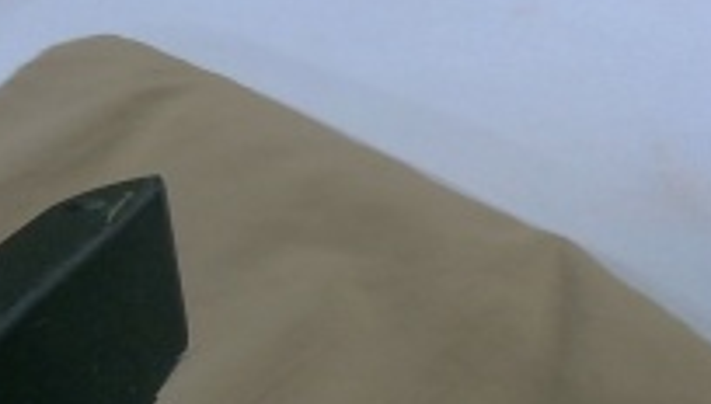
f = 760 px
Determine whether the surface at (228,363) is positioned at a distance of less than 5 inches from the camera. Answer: no
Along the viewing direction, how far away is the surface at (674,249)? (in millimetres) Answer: about 210 millimetres
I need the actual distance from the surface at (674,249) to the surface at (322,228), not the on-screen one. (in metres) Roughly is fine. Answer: about 0.10 metres
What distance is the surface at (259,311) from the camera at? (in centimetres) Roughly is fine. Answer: about 21 centimetres
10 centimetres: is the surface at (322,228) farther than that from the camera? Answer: yes
